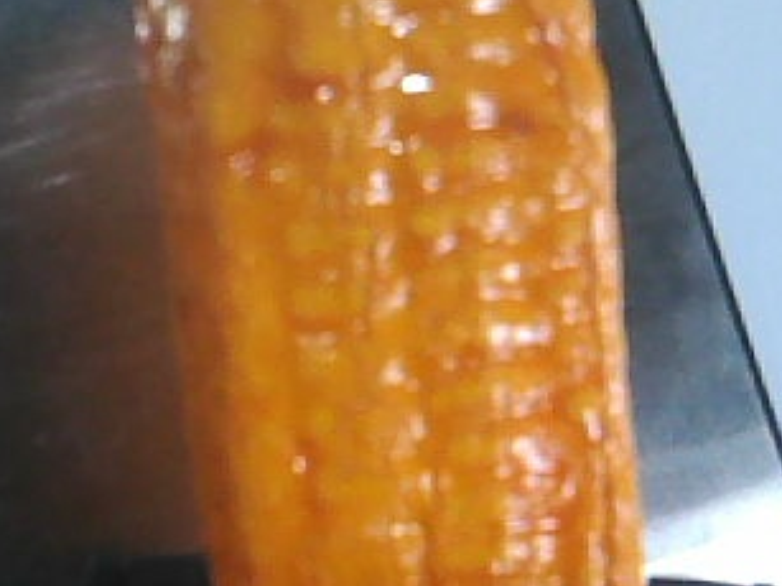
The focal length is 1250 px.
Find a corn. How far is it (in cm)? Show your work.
Position in the image: (378, 87)
Opposite edges: (193, 438), (625, 383)
Size in pixels = √((625 - 193)² + (438 - 383)²) = 435 px
Real size ≈ 3.3 cm
Distance from the camera = focal length · real size / size in pixels = 1250 · 3.3 / 435 = 9.5 cm
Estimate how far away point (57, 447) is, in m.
0.146
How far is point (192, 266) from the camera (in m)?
0.091
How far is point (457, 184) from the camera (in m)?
0.089
